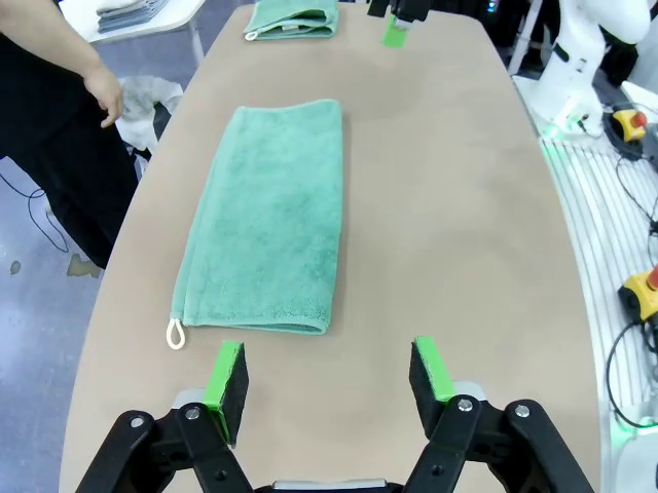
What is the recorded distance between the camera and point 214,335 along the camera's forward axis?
0.371 meters

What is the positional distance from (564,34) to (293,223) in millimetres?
708

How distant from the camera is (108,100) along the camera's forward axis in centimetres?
59.0

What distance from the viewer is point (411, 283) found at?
401 millimetres

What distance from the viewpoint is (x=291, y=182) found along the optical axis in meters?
0.466

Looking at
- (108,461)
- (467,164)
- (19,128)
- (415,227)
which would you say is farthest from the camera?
(19,128)

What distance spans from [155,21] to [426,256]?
0.903 m

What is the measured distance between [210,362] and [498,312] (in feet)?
1.027

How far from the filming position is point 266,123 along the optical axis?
524mm

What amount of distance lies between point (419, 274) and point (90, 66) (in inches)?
26.38

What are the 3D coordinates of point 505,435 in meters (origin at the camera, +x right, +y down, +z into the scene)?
(0.050, 0.051, 0.088)

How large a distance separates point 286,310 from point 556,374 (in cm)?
30.5

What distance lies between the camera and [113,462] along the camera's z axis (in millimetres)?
72

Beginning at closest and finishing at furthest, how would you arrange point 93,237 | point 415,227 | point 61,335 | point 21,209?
point 415,227 → point 93,237 → point 61,335 → point 21,209

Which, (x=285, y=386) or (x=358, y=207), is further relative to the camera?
(x=358, y=207)

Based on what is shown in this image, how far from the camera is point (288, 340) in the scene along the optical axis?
370mm

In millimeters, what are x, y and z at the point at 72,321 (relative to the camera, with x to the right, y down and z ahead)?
(-1055, 284, 1278)

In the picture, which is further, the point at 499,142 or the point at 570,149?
the point at 570,149

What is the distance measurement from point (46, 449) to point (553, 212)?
1731 millimetres

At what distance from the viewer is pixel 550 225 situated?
0.441 metres

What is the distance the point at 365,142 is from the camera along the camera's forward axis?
1.668 ft

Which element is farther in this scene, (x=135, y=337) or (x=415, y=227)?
(x=415, y=227)

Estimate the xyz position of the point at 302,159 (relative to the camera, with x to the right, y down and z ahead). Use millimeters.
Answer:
(-33, -125, 486)
